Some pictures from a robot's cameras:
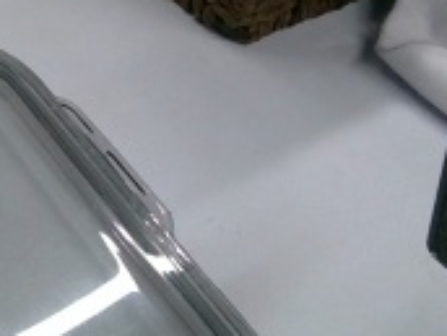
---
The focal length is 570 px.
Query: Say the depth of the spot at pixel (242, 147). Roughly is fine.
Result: 15cm.
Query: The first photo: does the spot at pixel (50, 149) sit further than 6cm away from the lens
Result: Yes.
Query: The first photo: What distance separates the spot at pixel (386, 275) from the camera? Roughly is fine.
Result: 14cm.
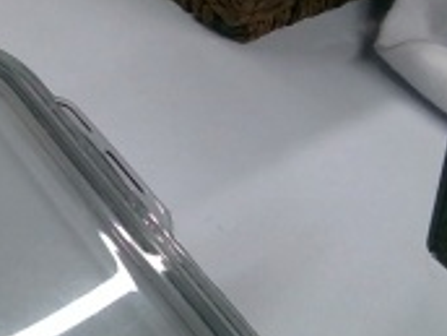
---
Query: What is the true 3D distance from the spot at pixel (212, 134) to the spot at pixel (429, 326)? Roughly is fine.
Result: 7cm.
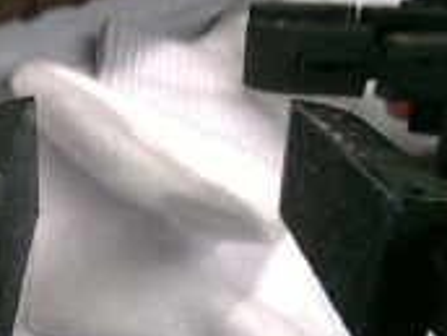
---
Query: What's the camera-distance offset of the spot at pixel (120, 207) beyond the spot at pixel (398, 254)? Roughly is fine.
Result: 7cm.
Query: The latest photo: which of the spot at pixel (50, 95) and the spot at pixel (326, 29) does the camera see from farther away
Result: The spot at pixel (326, 29).
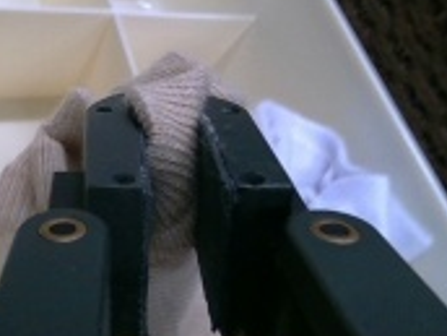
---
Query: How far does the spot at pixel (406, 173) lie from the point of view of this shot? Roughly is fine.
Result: 17cm.
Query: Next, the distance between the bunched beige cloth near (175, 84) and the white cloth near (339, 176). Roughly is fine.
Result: 8cm.
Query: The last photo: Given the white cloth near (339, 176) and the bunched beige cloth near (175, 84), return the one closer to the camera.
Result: The bunched beige cloth.
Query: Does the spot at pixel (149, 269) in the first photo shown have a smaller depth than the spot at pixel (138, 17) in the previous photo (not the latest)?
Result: Yes.
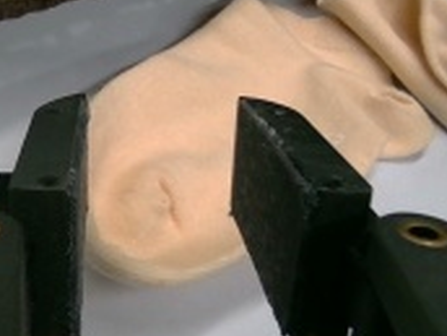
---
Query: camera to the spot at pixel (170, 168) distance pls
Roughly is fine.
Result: 17cm.
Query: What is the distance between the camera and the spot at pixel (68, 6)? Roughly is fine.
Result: 20cm.
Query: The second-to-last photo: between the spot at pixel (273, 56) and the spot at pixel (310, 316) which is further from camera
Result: The spot at pixel (273, 56).
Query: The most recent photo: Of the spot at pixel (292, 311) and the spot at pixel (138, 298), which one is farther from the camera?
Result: The spot at pixel (138, 298).
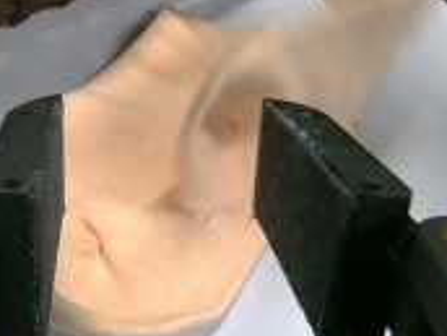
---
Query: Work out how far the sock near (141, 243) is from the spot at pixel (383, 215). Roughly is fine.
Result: 10cm.
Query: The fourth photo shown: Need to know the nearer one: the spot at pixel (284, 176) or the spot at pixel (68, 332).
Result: The spot at pixel (68, 332).
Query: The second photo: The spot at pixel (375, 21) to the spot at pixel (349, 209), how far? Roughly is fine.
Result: 10cm.
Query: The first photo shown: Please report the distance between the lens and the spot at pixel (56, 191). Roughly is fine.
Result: 12cm.
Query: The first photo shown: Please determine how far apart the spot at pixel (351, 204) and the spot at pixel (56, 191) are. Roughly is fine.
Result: 8cm.
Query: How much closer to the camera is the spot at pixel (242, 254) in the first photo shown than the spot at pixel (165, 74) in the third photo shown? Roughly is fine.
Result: 7cm.
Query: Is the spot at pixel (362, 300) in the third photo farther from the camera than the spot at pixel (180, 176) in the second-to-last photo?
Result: No.
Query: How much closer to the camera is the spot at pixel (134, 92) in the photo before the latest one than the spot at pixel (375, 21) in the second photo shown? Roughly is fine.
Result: 5cm.
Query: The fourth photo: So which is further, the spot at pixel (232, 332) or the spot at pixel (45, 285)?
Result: The spot at pixel (232, 332).
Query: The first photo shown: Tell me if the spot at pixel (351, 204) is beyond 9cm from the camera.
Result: Yes.
